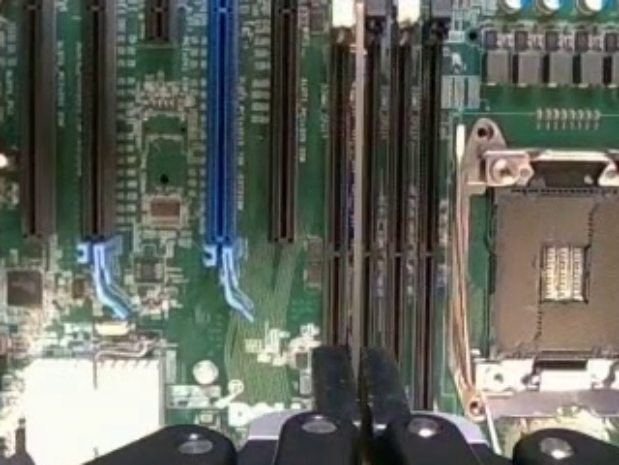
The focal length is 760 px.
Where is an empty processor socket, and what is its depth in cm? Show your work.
Location: (563, 279)
Edge pixels: (569, 190), (569, 355)
Size in pixels = 355 - 190 = 165 px
Real size: about 5.6 cm
Distance = focal length * real size / size in pixels = 760 * 5.6 / 165 = 25.8 cm
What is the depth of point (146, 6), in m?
0.242
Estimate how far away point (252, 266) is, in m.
0.255
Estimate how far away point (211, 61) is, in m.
0.242
